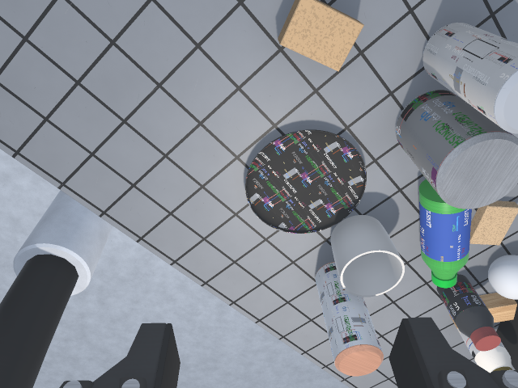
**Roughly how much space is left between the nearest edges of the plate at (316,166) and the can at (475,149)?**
4.1 cm.

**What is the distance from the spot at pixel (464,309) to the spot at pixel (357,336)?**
17.6 cm.

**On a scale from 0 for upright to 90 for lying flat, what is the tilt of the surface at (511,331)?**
0°.

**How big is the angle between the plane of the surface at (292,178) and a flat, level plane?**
0°.

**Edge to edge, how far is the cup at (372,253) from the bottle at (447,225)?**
3.5 cm.

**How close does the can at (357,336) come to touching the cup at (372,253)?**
0.6 cm.

